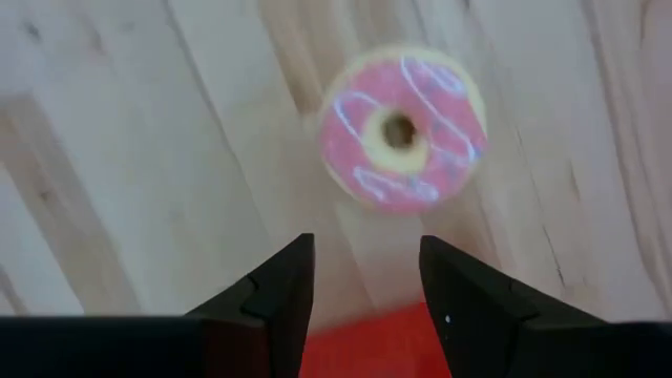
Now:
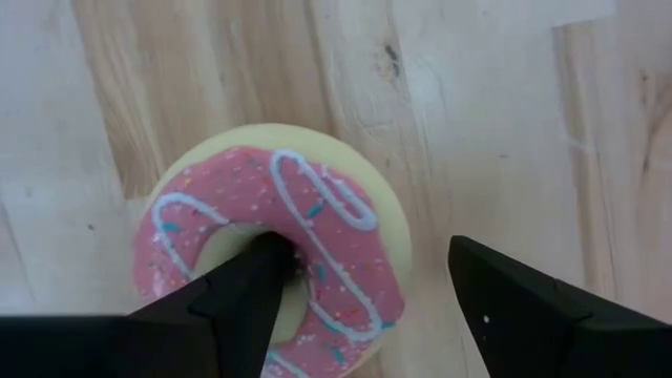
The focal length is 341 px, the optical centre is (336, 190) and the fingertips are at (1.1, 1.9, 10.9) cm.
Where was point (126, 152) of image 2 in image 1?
[292, 84]
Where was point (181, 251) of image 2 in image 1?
[354, 125]
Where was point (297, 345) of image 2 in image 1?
[427, 172]
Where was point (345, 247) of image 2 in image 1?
[449, 105]
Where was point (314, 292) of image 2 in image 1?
[433, 138]
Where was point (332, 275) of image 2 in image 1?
[442, 126]
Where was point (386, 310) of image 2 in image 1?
[476, 143]
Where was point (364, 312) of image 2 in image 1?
[465, 144]
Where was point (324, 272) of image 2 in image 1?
[437, 125]
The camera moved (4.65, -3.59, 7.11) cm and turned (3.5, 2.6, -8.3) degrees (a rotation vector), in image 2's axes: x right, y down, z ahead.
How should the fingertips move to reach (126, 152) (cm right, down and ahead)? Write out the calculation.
Same point in image 1: (292, 84)
Lens distortion: small
Corrected for the turn = (292, 84) rotated by (-3.5, -2.6, 8.3) degrees = (291, 100)
Disparity in x = 291 - 126 = 165 px
Pixels from centre = 291 - 336 = -45 px
Depth = (focal length * move right - pixels from centre * move ahead) / disparity = (341 * 4.65 - (-45) * 7.11) / 165 = (1585.65 - (-319.95)) / 165 = 1905.6 / 165 = 11.5 cm
Right of the camera = (x - centre x) * depth / focal length = (126 - 336) * 11.5 / 341 = -7.1 cm
Down from the camera = (y - centre y) * depth / focal length = (152 - 190) * 11.5 / 341 = -1.3 cm
Offset = (right, down, depth) - fingertips = (-7.1, -1.3, 11.5) - (1.1, 1.9, 10.9) = (-8.2, -3.2, 0.6) cm
Between the fingers? no
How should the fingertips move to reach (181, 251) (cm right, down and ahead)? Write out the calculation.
Same point in image 1: (354, 125)
Lens distortion: small
Corrected for the turn = (354, 125) rotated by (-3.5, -2.6, 8.3) degrees = (346, 149)
Disparity in x = 346 - 181 = 165 px
Pixels from centre = 346 - 336 = 10 px
Depth = (focal length * move right - pixels from centre * move ahead) / disparity = (341 * 4.65 - 10 * 7.11) / 165 = (1585.65 - 71.1) / 165 = 1514.55 / 165 = 9.2 cm
Right of the camera = (x - centre x) * depth / focal length = (181 - 336) * 9.2 / 341 = -4.2 cm
Down from the camera = (y - centre y) * depth / focal length = (251 - 190) * 9.2 / 341 = 1.6 cm
Offset = (right, down, depth) - fingertips = (-4.2, 1.6, 9.2) - (1.1, 1.9, 10.9) = (-5.3, -0.3, -1.7) cm
Between the fingers? no
